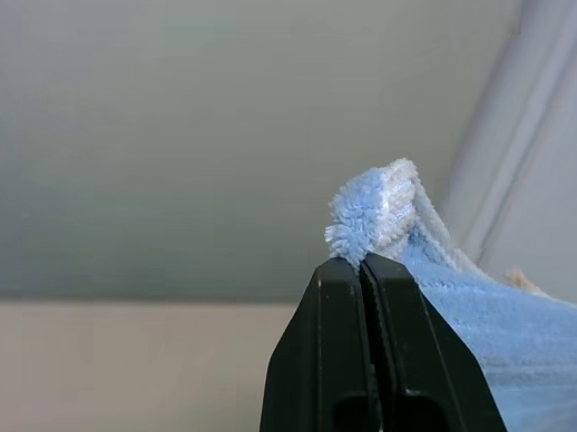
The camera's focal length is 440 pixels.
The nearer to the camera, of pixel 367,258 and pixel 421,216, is pixel 367,258.
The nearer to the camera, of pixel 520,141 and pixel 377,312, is pixel 377,312.
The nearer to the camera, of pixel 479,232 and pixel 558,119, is pixel 558,119.
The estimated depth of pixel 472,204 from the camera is 89.8 centimeters.
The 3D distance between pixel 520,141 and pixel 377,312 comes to 87.9 centimeters.
